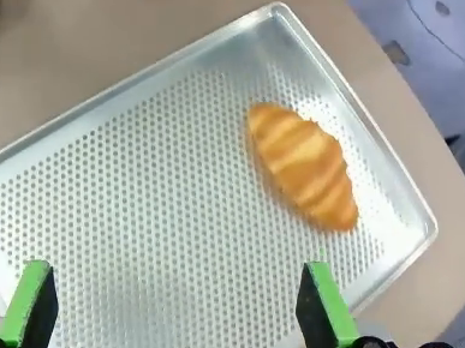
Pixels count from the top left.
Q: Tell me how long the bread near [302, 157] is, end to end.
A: 0.138m
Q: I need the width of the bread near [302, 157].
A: 0.069m
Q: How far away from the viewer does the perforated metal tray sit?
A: 0.391m
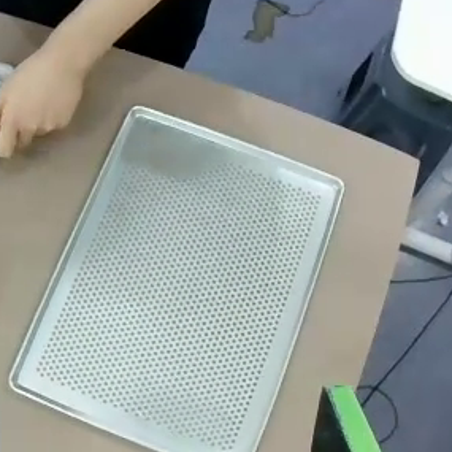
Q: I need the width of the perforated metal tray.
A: 0.306m
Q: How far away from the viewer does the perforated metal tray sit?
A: 0.691m
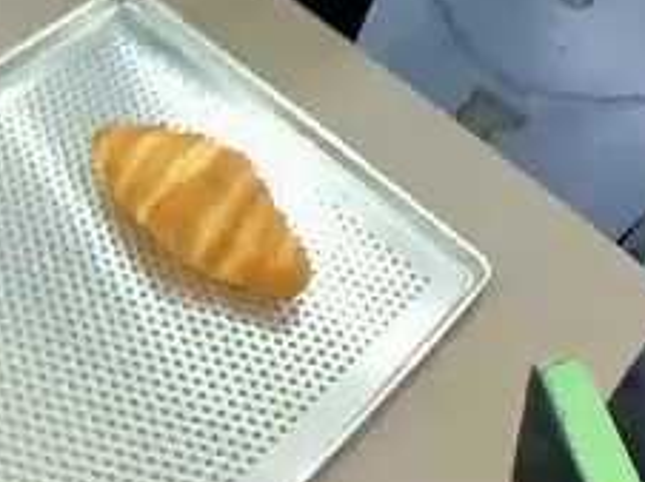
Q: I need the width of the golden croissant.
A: 0.063m
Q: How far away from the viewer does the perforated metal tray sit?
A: 0.502m
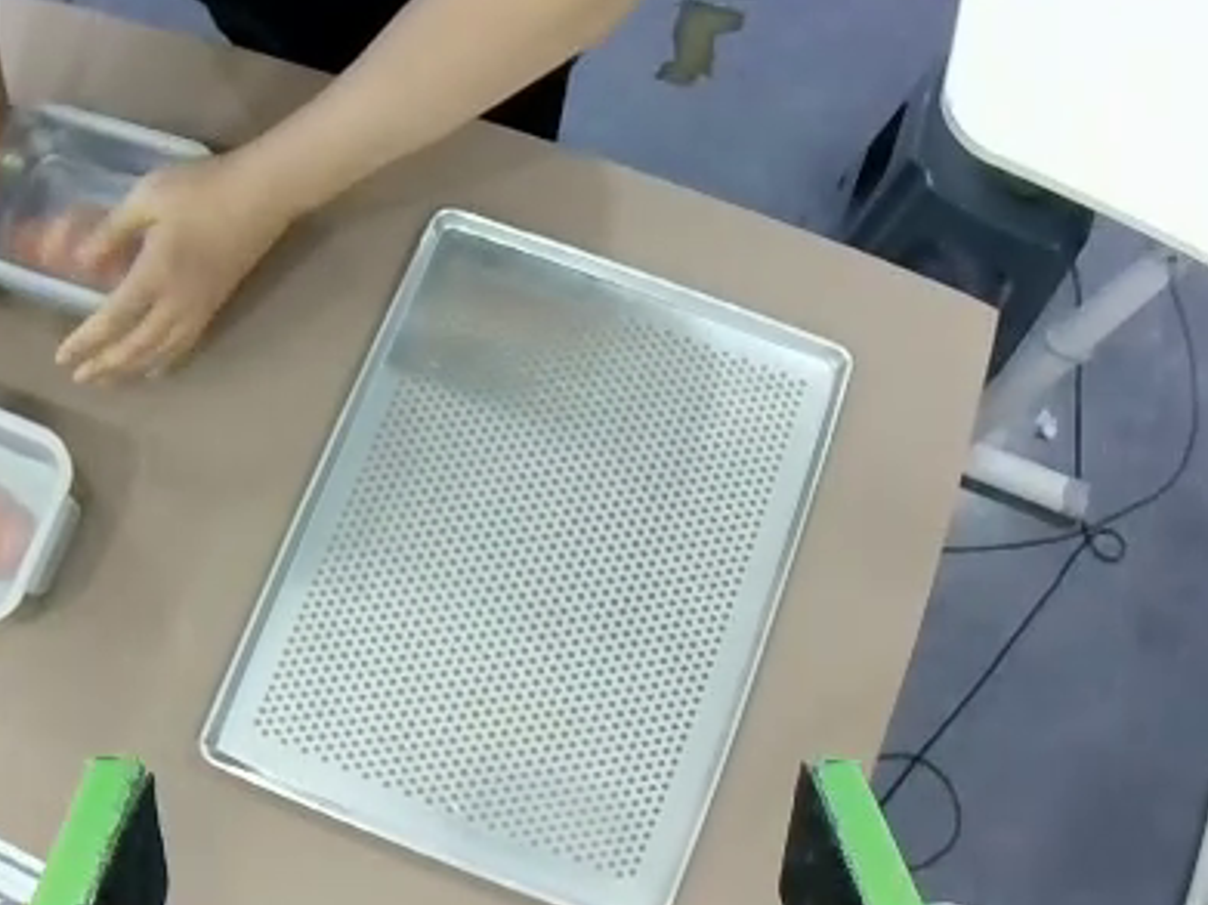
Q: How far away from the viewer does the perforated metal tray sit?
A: 0.693m
